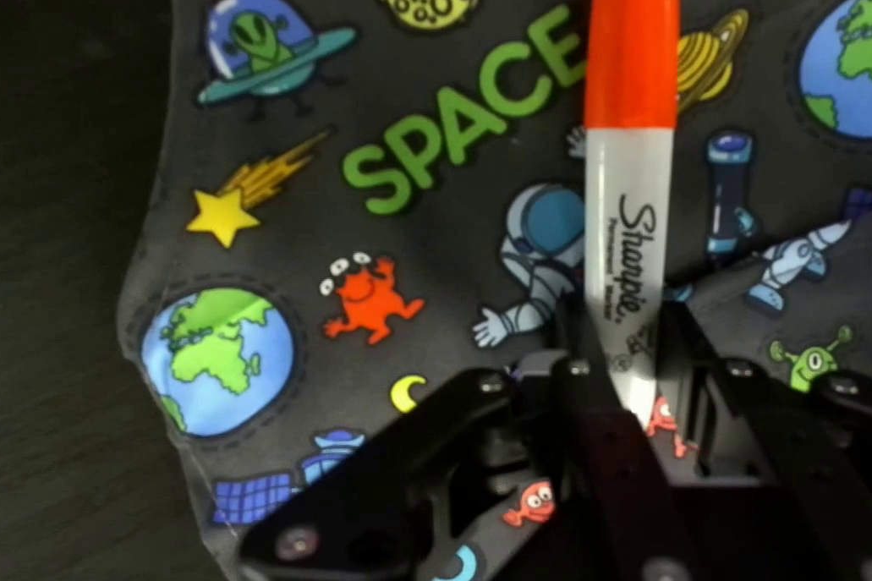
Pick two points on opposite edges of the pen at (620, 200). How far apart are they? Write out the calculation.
True size ≈ 2.1 cm
Endpoints: (585, 199), (669, 203)
Size in the image = sqrt((669 - 585)^2 + (203 - 199)^2) = 84 px
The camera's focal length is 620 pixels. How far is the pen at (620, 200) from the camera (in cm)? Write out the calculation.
Distance = focal length * true size / size in the image = 620 * 2.1 / 84 = 15.5 cm
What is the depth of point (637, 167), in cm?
15.1
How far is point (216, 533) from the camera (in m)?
0.172
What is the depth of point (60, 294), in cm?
16.4
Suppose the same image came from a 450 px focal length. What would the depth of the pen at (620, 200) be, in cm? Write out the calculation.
Distance = focal length * true size / size in the image = 450 * 2.1 / 84 = 11.2 cm
